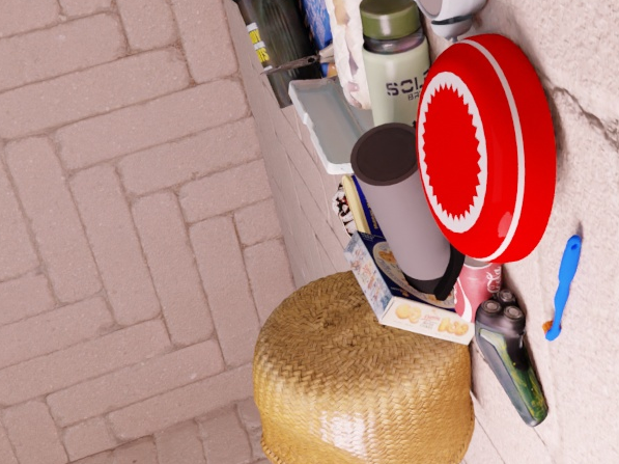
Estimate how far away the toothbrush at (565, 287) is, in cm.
86.9
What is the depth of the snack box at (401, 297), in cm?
121.7
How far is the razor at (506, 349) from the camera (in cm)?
102.7
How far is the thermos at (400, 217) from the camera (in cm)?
108.3
